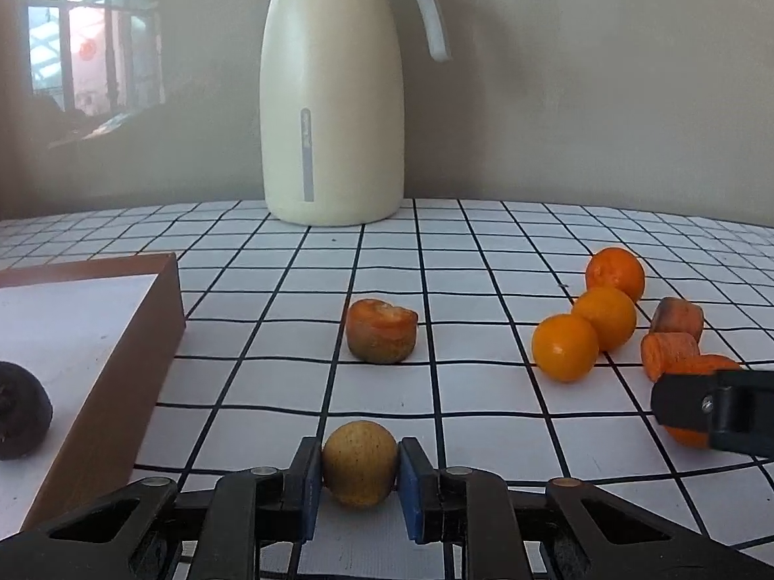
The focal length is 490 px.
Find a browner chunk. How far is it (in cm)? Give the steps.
Location: (382, 332)
Edges: (345, 326), (416, 337)
Span in the image = sqrt((416 - 345)^2 + (337 - 326)^2) = 72 px
True span: about 3.4 cm
Depth = focal length * true span / span in the image = 490 * 3.4 / 72 = 23.1 cm
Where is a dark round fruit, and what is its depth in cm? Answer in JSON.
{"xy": [4, 411], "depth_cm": 15.8}
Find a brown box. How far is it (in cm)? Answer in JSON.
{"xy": [111, 391], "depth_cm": 15.6}
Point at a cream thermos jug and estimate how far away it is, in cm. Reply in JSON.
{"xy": [331, 95], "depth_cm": 37.0}
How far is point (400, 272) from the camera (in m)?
0.34
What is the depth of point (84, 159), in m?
0.55
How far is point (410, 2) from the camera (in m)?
0.44
